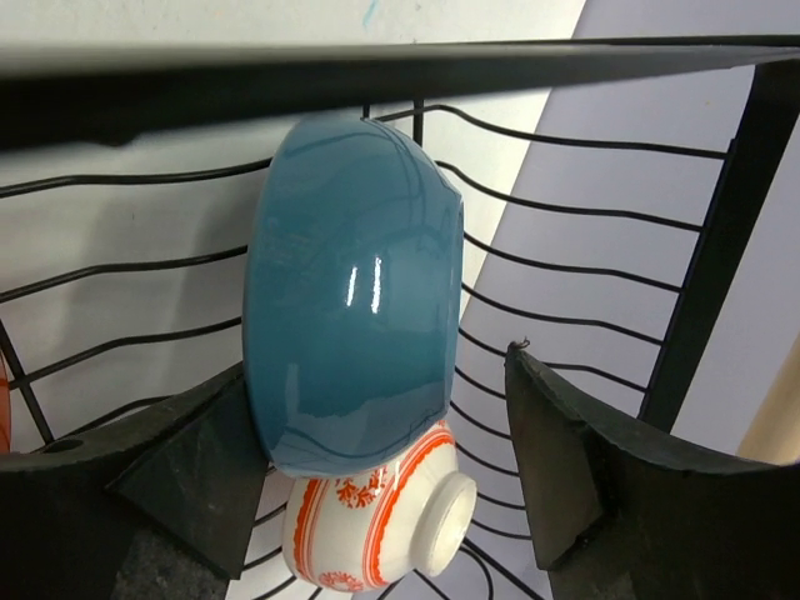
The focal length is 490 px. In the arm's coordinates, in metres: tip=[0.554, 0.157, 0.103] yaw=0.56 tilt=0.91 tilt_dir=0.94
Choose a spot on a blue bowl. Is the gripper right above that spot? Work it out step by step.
Blue bowl: pixel (354, 286)
Where the gripper would land: (235, 270)
Error right in the image ≈ -0.024 m, after correcting for the viewing angle (in raw pixels, the point is right of the landing spot)
Error up in the image ≈ 0.042 m, after correcting for the viewing angle (in raw pixels, the point is below the landing spot)
Image right, in the arm's axes = (cos(yaw), sin(yaw)) = (cos(0.56), sin(0.56)) = (0.847, 0.531)
Image up, in the arm's axes = (-sin(yaw), cos(yaw)) = (-0.531, 0.847)
Move = error right · image right + error up · image up = -0.024 · (0.847, 0.531) + 0.042 · (-0.531, 0.847) = (-0.043, 0.023) m
Target = tip + move = (0.554, 0.157) + (-0.043, 0.023) = (0.511, 0.180) m
Length of the move = √((-0.043)² + 0.023²) = 0.049 m
Lined up (within 0.02 m)? 0.049 ≥ 0.02, so no
